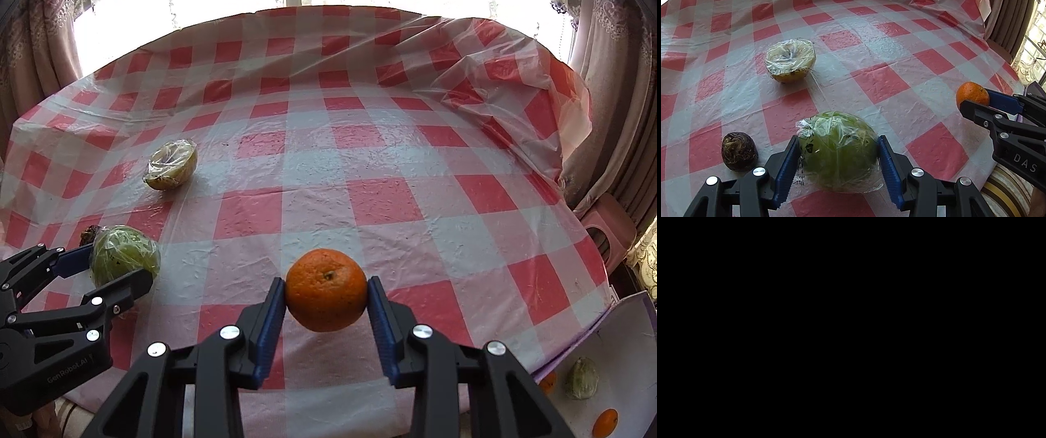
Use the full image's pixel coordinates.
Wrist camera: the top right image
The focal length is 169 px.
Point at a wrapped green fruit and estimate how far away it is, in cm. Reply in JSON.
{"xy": [839, 151], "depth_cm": 9.4}
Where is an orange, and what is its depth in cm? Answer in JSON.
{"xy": [971, 94], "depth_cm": 12.8}
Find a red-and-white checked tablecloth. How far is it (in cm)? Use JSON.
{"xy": [882, 86], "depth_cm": 19.7}
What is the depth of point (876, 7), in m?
0.393
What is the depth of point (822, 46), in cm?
25.6
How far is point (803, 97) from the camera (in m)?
0.187
